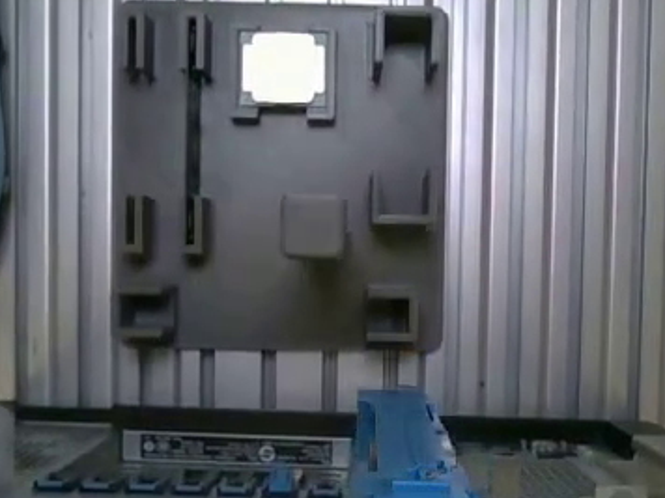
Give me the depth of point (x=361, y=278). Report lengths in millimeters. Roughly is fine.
Roughly 465 mm.
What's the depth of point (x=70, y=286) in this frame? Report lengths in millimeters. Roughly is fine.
Maybe 470 mm.
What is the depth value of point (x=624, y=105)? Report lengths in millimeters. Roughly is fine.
471 mm or so.
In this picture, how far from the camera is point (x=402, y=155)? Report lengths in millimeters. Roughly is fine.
Its depth is about 467 mm.
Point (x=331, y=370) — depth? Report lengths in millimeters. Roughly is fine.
The camera is 468 mm from point (x=331, y=370).
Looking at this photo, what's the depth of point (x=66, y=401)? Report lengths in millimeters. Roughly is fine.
About 466 mm from the camera.
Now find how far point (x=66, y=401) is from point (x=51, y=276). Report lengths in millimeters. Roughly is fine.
80 mm or so.
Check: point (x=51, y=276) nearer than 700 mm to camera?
yes
